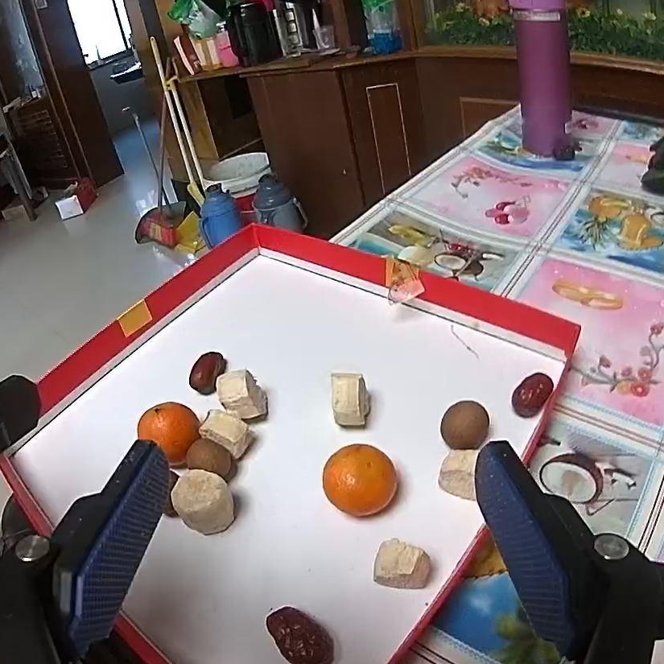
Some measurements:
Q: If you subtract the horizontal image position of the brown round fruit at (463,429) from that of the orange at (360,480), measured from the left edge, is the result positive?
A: No.
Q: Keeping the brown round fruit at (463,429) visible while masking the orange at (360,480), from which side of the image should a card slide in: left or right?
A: Left.
